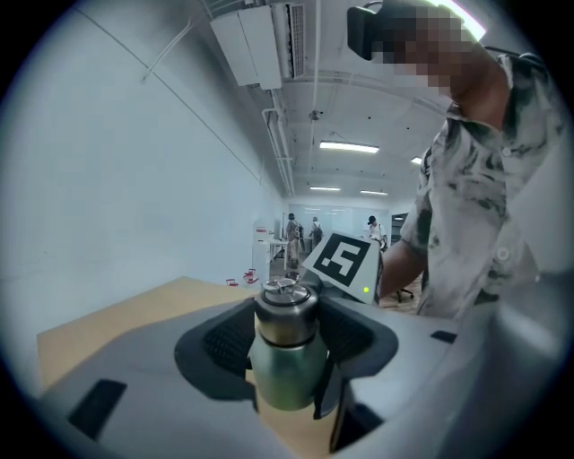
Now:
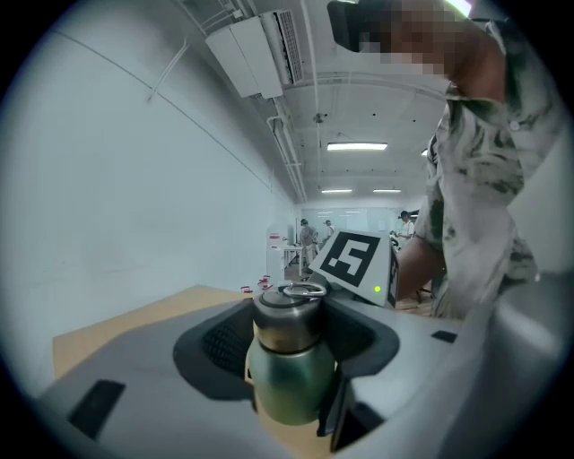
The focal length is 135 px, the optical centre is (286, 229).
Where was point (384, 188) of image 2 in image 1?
[371, 190]
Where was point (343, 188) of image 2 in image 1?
[331, 186]
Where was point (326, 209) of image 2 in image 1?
[313, 205]
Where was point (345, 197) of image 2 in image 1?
[333, 195]
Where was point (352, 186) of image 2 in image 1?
[341, 185]
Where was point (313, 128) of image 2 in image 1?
[307, 124]
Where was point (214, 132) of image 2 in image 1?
[208, 119]
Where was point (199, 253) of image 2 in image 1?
[185, 244]
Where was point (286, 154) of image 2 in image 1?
[278, 148]
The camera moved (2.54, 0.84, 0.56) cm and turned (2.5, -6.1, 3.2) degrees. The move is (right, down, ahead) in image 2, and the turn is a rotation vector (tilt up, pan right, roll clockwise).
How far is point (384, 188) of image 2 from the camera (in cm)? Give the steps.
In image 1: (371, 190)
Lens distortion: too large to triangulate
Estimated depth ~ 551.1 cm
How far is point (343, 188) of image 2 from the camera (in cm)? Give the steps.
In image 1: (331, 186)
Lens distortion: small
Without the rotation = (331, 186) rotated by (-2.5, 6.1, -3.2) degrees = (344, 188)
Disparity in x = 344 - 343 = 1 px, too small to triangulate
Estimated depth ~ 567.4 cm
